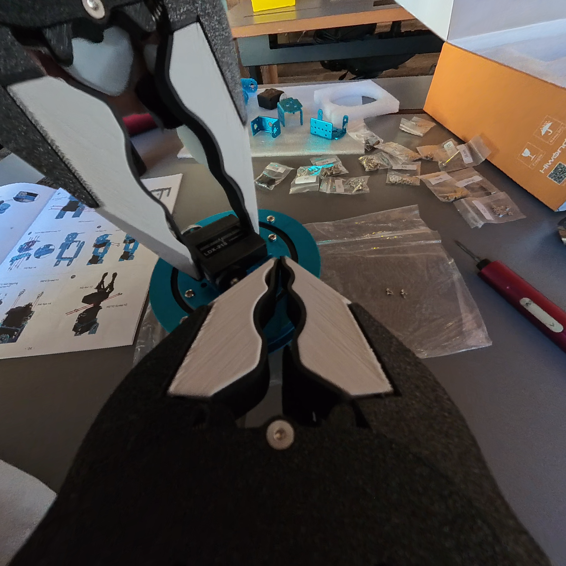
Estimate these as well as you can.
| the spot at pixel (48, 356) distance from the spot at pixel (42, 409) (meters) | 0.050 |
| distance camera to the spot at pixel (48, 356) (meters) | 0.227 |
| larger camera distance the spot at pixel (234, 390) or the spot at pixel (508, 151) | spot at pixel (508, 151) |
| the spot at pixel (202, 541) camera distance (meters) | 0.038 |
